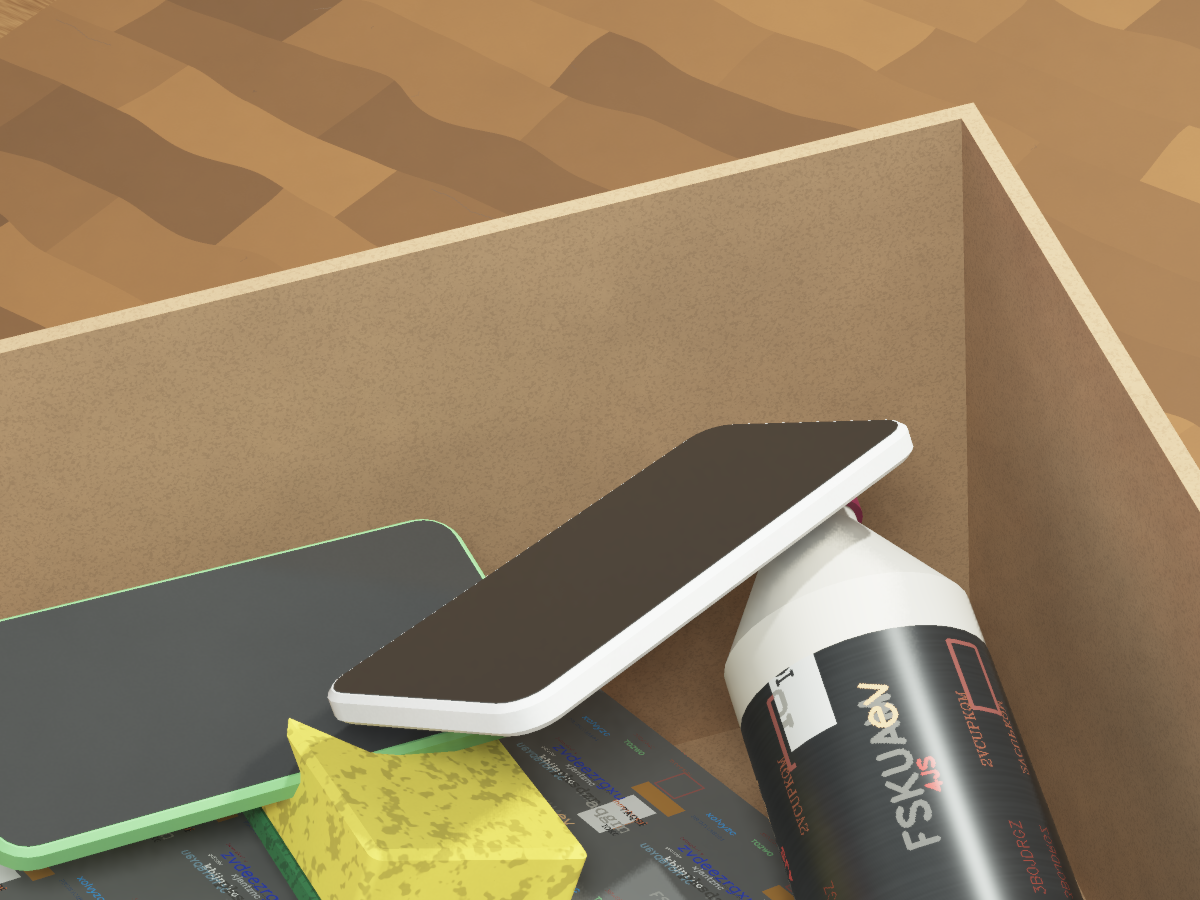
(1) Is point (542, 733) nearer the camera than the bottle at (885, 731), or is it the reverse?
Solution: the bottle at (885, 731)
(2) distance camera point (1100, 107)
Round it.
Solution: about 1.13 meters
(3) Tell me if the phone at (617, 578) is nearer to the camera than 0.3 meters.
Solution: no
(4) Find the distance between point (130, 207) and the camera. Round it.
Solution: about 1.15 meters
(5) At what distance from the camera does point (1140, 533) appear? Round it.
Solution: about 0.71 meters
